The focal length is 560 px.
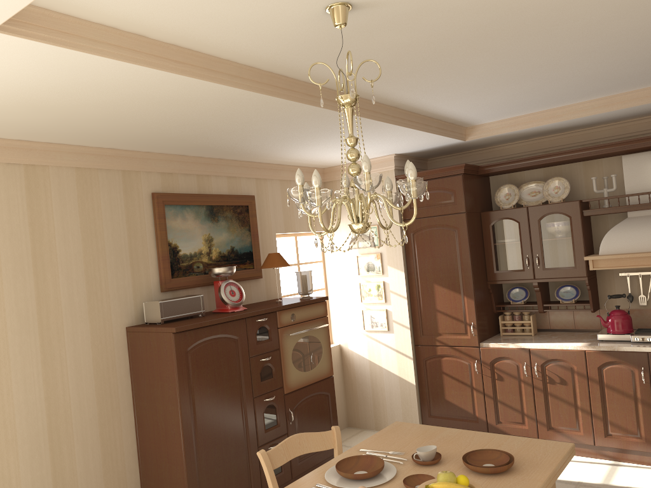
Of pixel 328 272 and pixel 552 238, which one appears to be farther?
pixel 328 272

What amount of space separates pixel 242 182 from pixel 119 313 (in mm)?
1499

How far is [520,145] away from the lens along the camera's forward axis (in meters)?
4.91

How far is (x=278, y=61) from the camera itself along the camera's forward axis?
8.48ft

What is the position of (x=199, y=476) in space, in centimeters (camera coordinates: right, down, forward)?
(-77, 141, 342)

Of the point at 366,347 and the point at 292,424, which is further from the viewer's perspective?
the point at 366,347

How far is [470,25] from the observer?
2.38m

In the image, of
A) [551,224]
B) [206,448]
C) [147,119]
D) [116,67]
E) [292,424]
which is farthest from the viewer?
[551,224]

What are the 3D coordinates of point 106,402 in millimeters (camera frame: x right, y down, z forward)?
(-1357, 982, 3492)

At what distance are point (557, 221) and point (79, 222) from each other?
3.52 meters

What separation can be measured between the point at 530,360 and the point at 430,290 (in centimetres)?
99

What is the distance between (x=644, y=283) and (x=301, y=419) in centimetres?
287

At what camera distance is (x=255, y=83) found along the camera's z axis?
8.78ft

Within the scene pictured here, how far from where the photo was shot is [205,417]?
11.5 ft

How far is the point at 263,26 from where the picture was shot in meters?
2.18

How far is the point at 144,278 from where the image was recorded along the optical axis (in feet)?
12.4

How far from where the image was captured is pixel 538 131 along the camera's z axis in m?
4.49

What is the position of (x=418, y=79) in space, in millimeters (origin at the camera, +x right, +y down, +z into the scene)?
(509, -902, 3083)

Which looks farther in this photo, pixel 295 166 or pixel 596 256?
pixel 295 166

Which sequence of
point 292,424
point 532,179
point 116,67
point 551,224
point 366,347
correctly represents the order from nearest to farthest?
point 116,67 < point 292,424 < point 551,224 < point 532,179 < point 366,347

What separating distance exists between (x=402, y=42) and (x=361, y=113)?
36.3 inches

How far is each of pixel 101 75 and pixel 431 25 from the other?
1.36 m

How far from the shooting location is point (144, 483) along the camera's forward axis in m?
3.60
